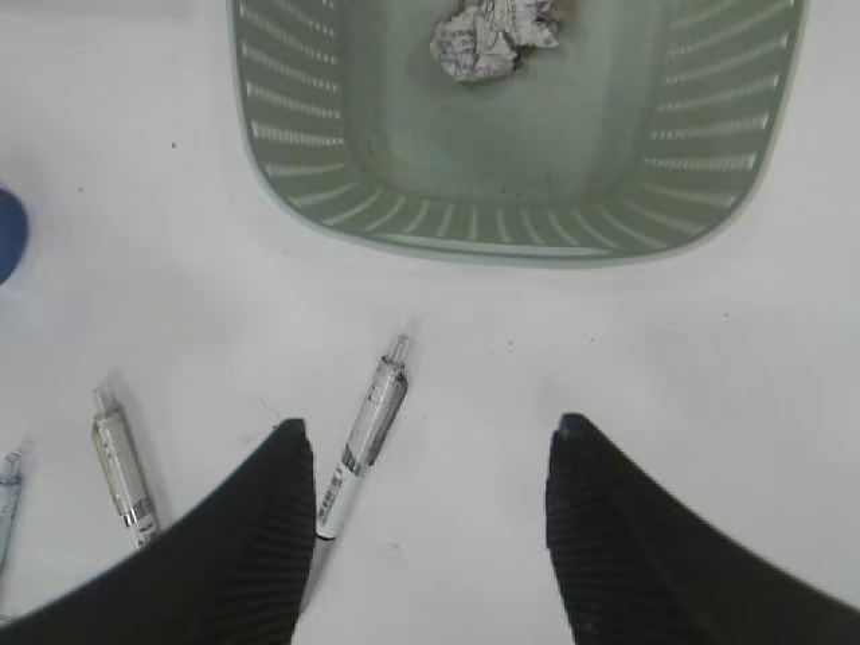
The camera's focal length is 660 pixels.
If the image were rotated a full 360 degrees, which side would the pen holder located at (14, 218) be on, right or left?
Answer: left
If the robot kept only the left half of the image, would the part of the pen holder located at (14, 218) still be visible?
Answer: yes
